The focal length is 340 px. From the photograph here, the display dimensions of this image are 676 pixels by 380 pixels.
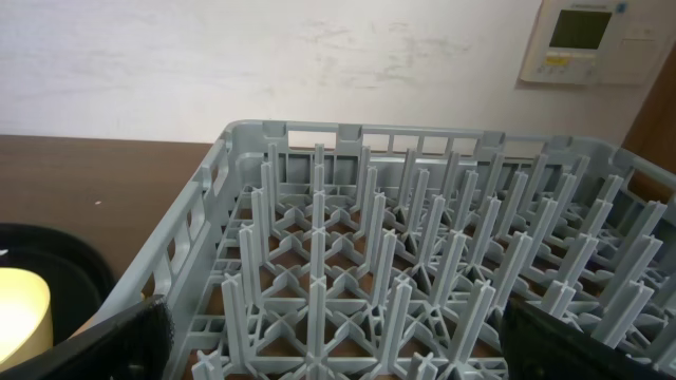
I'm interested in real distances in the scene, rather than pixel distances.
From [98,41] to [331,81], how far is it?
366 mm

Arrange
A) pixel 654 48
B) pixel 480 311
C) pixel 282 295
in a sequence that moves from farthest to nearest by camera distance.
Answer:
pixel 654 48 → pixel 282 295 → pixel 480 311

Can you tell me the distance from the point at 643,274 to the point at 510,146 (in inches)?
8.12

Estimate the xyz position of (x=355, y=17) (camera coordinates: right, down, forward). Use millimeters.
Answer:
(31, -262, 523)

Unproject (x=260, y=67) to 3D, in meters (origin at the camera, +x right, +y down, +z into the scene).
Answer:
(-0.120, -0.197, 0.552)

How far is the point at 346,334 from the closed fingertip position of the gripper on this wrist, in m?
0.193

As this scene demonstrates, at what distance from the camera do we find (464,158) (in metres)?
0.464

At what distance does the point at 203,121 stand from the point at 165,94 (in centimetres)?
7.3

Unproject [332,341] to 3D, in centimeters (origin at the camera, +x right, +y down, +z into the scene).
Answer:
(-0.2, 11.6, 25.9)

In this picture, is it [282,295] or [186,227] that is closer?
[186,227]

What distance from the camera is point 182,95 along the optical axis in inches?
22.43

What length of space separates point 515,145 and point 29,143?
0.779 meters

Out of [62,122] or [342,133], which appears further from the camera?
[62,122]

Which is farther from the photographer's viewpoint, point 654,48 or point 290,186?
point 654,48

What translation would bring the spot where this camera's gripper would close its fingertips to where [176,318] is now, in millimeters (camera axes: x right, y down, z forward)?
(-112, 57, 146)

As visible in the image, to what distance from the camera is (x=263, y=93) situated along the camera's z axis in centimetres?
57.3

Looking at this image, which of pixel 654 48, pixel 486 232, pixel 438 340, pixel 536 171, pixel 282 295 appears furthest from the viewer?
pixel 654 48

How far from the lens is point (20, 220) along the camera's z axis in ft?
1.297

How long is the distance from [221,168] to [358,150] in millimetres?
175

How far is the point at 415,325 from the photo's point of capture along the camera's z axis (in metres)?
0.272

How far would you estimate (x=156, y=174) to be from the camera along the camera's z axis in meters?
0.507

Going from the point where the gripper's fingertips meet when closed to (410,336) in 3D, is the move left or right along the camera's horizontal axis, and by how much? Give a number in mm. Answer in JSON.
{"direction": "right", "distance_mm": 60}

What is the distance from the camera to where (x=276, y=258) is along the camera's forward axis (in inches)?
13.44

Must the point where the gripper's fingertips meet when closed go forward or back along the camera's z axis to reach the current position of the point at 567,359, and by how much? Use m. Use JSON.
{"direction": "back", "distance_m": 0.026}

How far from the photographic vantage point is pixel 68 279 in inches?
12.35

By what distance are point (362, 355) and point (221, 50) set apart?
48.7cm

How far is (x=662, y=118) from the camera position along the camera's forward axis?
1.939 ft
